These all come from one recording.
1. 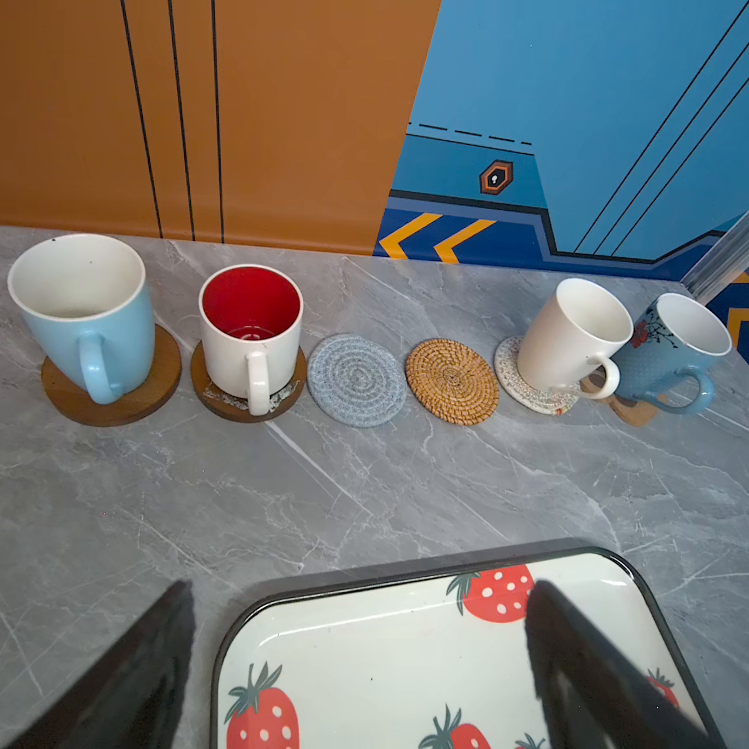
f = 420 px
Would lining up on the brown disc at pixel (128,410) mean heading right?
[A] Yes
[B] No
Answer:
[B]
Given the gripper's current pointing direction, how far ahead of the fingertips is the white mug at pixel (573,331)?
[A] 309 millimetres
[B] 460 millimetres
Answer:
[A]
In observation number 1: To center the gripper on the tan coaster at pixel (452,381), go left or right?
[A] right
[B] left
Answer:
[A]
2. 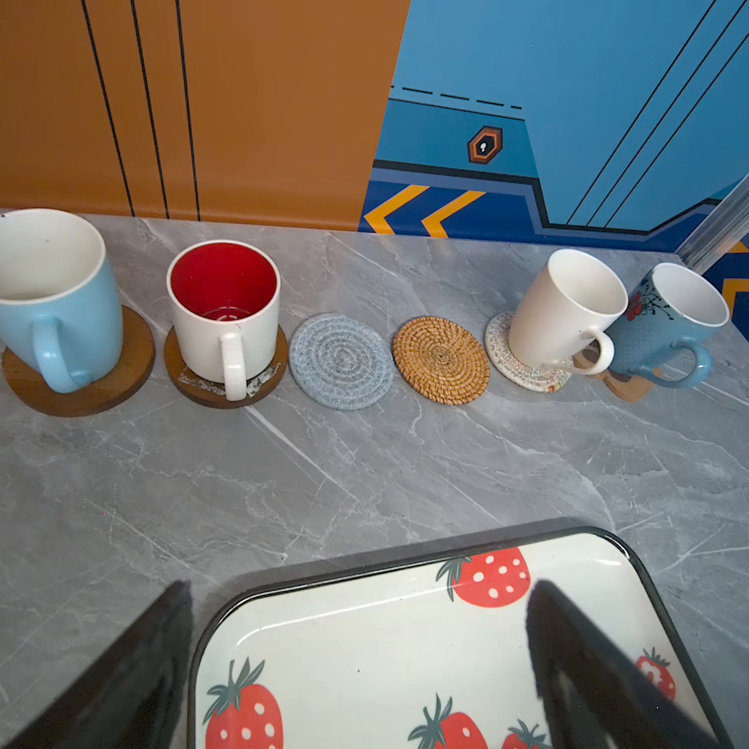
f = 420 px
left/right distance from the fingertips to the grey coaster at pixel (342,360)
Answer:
15 millimetres to the left.
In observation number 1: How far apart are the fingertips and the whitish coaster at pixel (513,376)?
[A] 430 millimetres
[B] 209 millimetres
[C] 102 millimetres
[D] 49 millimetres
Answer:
[A]
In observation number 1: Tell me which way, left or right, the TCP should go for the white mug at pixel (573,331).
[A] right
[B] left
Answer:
[A]
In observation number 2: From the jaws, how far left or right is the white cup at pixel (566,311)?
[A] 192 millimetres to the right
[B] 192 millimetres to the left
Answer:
[A]
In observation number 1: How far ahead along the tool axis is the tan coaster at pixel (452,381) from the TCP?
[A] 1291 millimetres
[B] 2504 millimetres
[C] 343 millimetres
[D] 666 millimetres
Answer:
[C]
